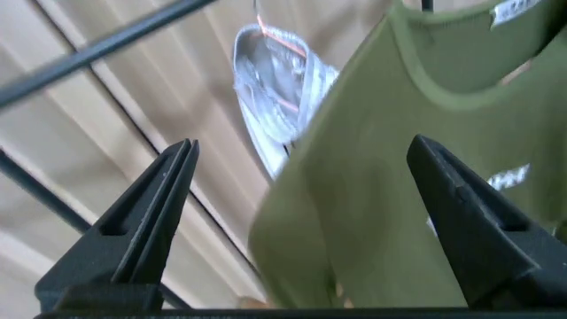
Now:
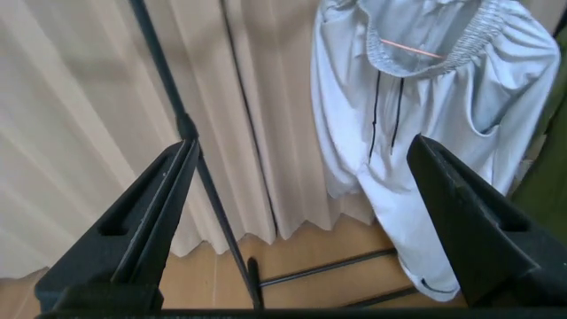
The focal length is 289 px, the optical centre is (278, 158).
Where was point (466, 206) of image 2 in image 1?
on the gripper
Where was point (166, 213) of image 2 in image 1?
on the gripper
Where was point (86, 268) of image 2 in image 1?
on the gripper
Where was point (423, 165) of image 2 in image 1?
on the gripper
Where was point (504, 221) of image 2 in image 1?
on the gripper
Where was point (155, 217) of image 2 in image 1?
on the gripper
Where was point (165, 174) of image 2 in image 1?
on the gripper
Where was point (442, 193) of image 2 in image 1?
on the gripper
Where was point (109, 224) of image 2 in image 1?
on the gripper
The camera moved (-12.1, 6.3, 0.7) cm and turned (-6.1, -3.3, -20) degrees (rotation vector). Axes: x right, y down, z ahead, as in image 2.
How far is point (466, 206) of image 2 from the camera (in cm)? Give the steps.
Same point in image 1: it moves with the camera, so can't triangulate
Estimated depth ~ 11.0 cm
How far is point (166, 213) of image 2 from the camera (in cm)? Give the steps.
Same point in image 1: it moves with the camera, so can't triangulate
Estimated depth ~ 11.3 cm
